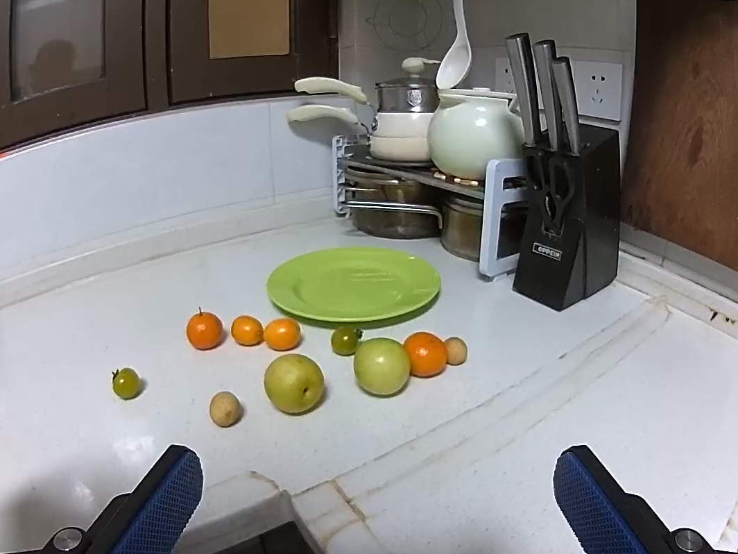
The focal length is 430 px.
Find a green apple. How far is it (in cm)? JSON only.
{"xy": [293, 376], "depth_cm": 32.7}
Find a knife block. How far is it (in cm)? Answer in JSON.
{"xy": [567, 264], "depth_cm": 47.8}
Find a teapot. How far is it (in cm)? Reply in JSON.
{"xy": [474, 126], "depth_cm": 50.9}
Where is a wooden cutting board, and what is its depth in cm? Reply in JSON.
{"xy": [698, 126], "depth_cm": 39.1}
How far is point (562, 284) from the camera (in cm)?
48.9
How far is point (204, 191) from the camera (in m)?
0.691
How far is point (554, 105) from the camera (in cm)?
38.8
